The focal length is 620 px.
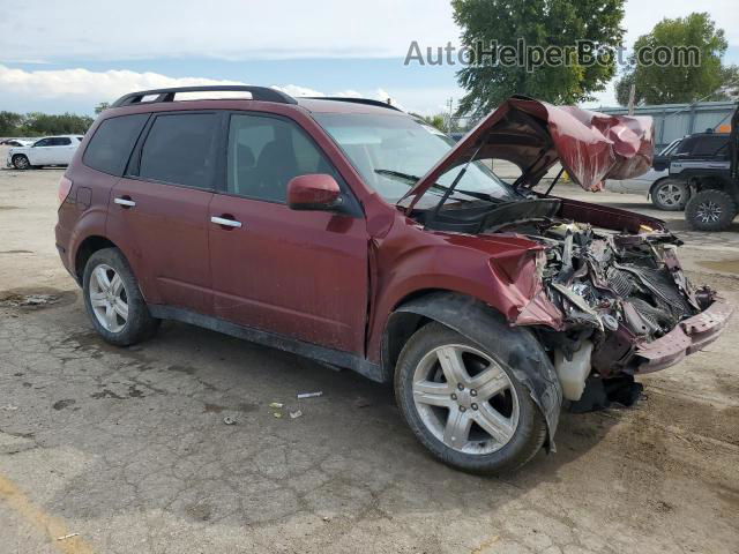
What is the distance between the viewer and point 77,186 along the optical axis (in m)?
4.99

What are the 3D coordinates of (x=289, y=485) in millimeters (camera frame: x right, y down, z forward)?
(-389, 1009, 3012)

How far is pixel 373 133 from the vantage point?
396 cm

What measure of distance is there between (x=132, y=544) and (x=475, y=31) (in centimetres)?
2998

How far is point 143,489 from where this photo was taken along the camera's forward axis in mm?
2959

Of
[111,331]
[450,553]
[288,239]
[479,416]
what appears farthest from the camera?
[111,331]

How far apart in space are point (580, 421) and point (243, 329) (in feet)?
7.15

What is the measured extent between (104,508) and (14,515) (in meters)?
0.38

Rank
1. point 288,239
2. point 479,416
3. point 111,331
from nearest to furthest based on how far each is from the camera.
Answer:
point 479,416
point 288,239
point 111,331

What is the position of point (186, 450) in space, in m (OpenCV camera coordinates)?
(-0.98, 0.93, 3.34)

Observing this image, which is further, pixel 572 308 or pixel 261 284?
pixel 261 284

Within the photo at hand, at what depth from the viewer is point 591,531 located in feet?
8.78

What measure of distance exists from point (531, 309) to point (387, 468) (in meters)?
1.11

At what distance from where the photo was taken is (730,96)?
40.5 m

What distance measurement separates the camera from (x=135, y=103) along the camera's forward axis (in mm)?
4934

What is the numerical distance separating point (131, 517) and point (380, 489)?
44.6 inches

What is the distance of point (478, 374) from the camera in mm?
3051

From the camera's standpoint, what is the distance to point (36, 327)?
546cm

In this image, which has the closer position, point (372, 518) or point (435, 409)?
point (372, 518)

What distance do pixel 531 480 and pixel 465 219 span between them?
54.2 inches

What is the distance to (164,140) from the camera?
14.8 ft

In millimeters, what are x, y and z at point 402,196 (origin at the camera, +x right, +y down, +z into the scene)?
(187, -455, 3529)

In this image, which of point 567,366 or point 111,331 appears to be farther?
point 111,331
